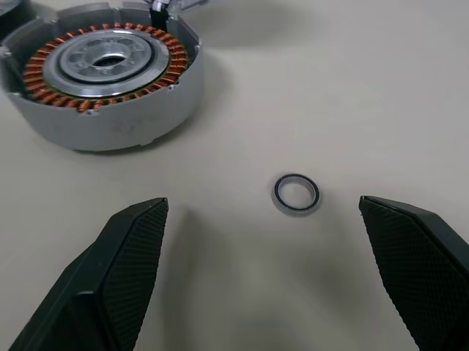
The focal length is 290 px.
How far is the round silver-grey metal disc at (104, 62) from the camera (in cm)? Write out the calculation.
True size ≈ 5.8 cm
Edge pixels: (43, 74), (168, 51)
Apparent size = √((168 − 43)² + (74 − 51)²) = 127 px
Depth = focal length × true size / apparent size = 290 × 5.8 / 127 = 13.2 cm
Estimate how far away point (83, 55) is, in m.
0.137
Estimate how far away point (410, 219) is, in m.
0.073
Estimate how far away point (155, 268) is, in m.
0.086
